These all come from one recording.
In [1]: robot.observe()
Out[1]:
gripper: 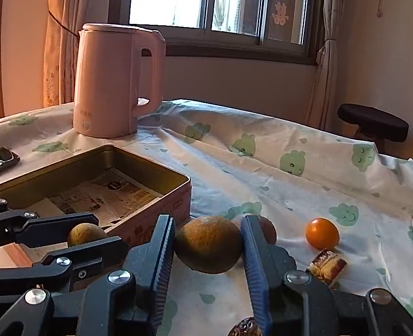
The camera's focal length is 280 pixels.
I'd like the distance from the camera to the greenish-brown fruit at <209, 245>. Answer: The camera is separated from the greenish-brown fruit at <209, 245> by 10.6 centimetres.
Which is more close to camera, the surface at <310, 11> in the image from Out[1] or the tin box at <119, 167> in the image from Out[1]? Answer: For the surface at <310, 11> in the image from Out[1] versus the tin box at <119, 167> in the image from Out[1], closer to the camera is the tin box at <119, 167> in the image from Out[1].
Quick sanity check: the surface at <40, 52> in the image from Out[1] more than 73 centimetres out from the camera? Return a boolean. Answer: True
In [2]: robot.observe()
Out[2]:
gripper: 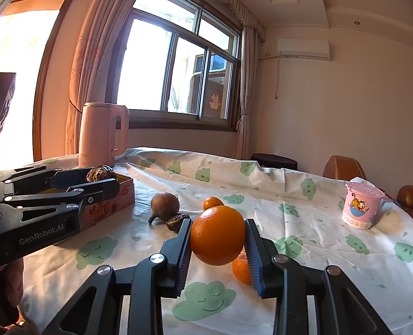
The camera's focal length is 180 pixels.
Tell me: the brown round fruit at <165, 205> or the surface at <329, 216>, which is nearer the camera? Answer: Between the surface at <329, 216> and the brown round fruit at <165, 205>, the nearer to the camera turns out to be the brown round fruit at <165, 205>.
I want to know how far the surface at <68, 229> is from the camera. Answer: Judging by eye, the surface at <68, 229> is 8.1 centimetres from the camera.
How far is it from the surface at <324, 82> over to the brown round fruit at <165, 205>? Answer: The surface at <324, 82> and the brown round fruit at <165, 205> are 263.0 centimetres apart.
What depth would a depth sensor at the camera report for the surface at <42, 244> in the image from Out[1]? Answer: From the lens, the surface at <42, 244> in the image from Out[1] is about 14.9 centimetres away.
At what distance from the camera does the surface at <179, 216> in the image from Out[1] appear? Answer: The camera is separated from the surface at <179, 216> in the image from Out[1] by 30.9 centimetres.
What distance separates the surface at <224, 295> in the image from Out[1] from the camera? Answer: In camera coordinates, the surface at <224, 295> in the image from Out[1] has a depth of 22.8 centimetres.
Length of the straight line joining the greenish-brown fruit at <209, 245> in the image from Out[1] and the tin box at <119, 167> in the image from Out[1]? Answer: The segment joining the greenish-brown fruit at <209, 245> in the image from Out[1] and the tin box at <119, 167> in the image from Out[1] has a length of 30.9 centimetres.
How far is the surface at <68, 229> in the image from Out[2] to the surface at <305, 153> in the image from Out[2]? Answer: The distance of the surface at <68, 229> in the image from Out[2] from the surface at <305, 153> in the image from Out[2] is about 258.5 centimetres.
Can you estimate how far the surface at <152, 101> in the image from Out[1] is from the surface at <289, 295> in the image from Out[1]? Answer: The vector from the surface at <289, 295> in the image from Out[1] to the surface at <152, 101> in the image from Out[1] has a length of 48.7 centimetres.
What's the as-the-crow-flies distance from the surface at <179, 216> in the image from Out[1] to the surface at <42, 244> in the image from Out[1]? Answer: Measured in 3D, the distance from the surface at <179, 216> in the image from Out[1] to the surface at <42, 244> in the image from Out[1] is 17.5 centimetres.
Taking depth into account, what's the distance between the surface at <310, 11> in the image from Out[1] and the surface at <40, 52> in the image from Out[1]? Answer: The distance from the surface at <310, 11> in the image from Out[1] to the surface at <40, 52> in the image from Out[1] is 206.9 centimetres.
